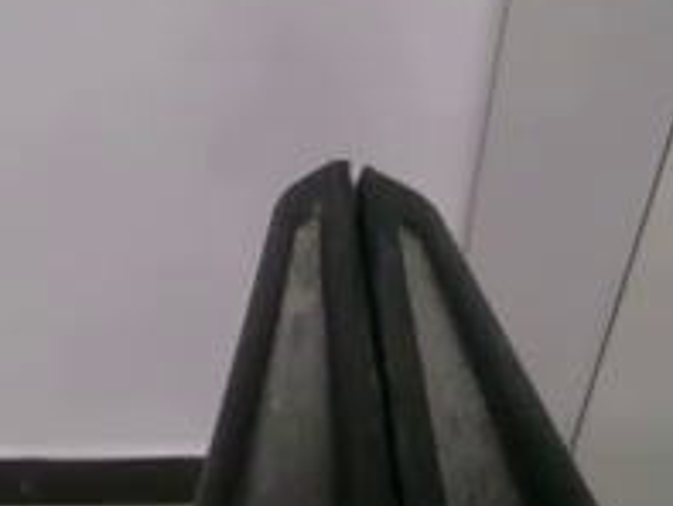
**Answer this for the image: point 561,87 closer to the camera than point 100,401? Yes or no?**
Yes

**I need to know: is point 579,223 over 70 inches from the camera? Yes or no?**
No

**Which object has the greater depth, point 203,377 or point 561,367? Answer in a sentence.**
Point 203,377 lies farther out.

